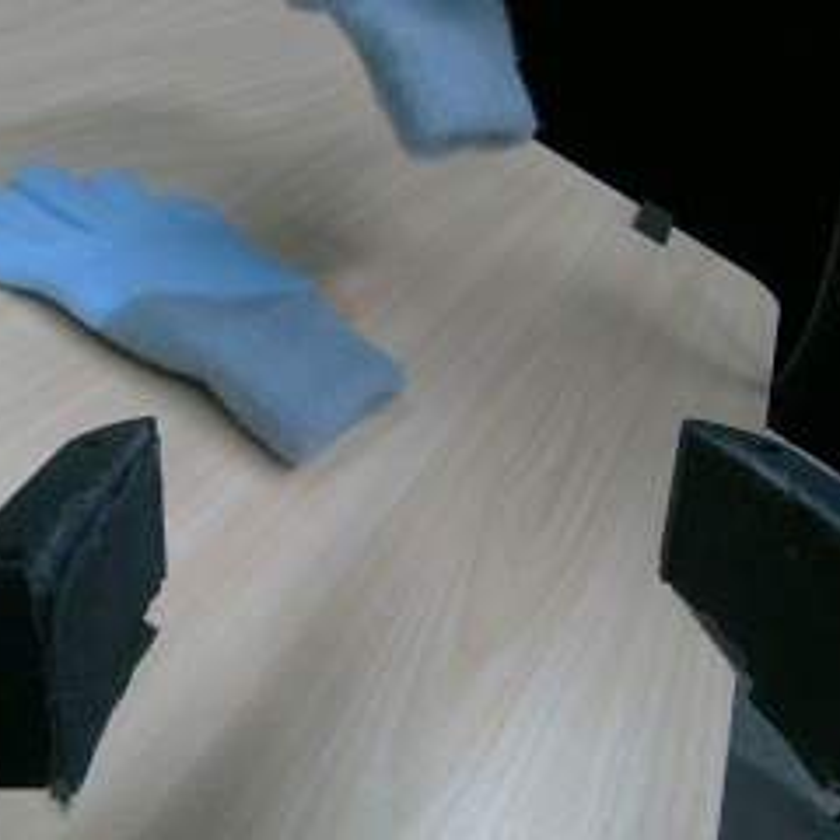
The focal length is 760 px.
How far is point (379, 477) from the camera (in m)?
0.214
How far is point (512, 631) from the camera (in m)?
0.193
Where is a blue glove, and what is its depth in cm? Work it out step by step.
Pixel: (141, 260)
Opposite edges: (4, 189), (378, 409)
Span in pixels = sqrt((378 - 4)^2 + (409 - 189)^2) = 434 px
Real span ≈ 13.1 cm
Depth = focal length * real span / span in pixels = 760 * 13.1 / 434 = 22.9 cm
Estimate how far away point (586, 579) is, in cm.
21.6
